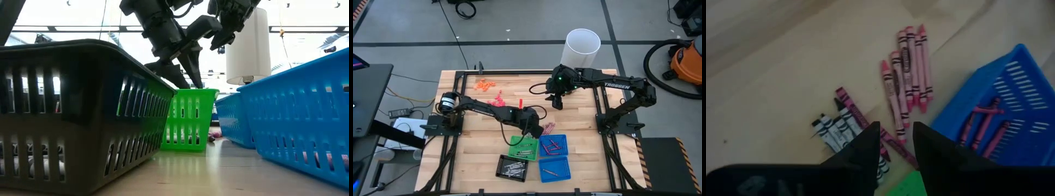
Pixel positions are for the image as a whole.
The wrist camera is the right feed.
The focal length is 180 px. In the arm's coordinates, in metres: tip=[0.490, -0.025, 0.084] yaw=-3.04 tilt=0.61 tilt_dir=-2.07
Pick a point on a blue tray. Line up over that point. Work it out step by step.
Blue tray: at (1028, 71)
Where the gripper would land: (863, 128)
Error right in the image ≈ 0.173 m
Error up in the image ≈ 0.063 m
Image right, in the arm's axes = (cos(yaw), sin(yaw)) = (cos(-3.04), sin(-3.04)) = (-0.995, -0.101)
Image up, in the arm's axes = (-sin(yaw), cos(yaw)) = (0.101, -0.995)
Move = error right × image right + error up × image up = 0.173 × (-0.995, -0.101) + 0.063 × (0.101, -0.995) = (-0.166, -0.080) m
Goal = tip + move = (0.490, -0.025) + (-0.166, -0.080) = (0.324, -0.105) m
Length of the move = √((-0.166)² + (-0.080)²) = 0.184 m
Lined up already (within 0.02 m)? 0.184 ≥ 0.02, so no
